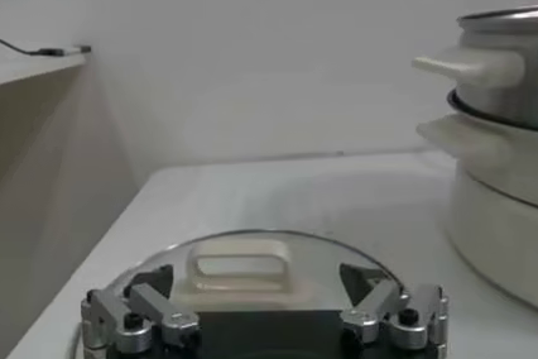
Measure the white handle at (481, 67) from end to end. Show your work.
Real size ≈ 8.4 cm
Edges: (413, 62), (524, 71)
Apparent size = √((524 − 413)² + (71 − 62)²) = 111 px
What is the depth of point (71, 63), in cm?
65.5
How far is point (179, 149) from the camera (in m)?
0.743
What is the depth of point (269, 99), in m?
0.696
